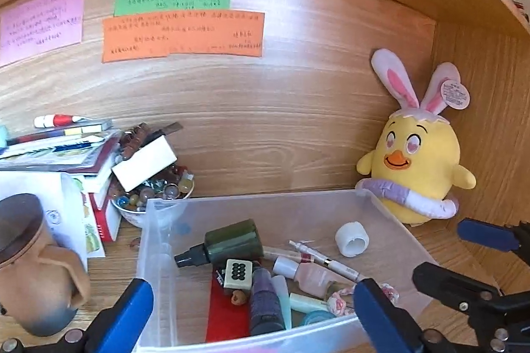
Question: How far does the dark green bottle lie from the point of view of this shot?
Answer: approx. 25.2 cm

Question: Is the white cap farther from the camera than the red card, or is it the other way around?
Answer: the white cap

Question: Give your best guess for how wide the mahjong tile is.
Answer: approx. 2.6 cm

Question: When you look at this photo, can you tell me which of the two, the purple tube or the mahjong tile, is positioned farther away from the camera that took it?
Answer: the mahjong tile

Question: The mahjong tile at pixel (239, 273) and the dark green bottle at pixel (233, 243): distance?
Answer: approx. 3.3 cm

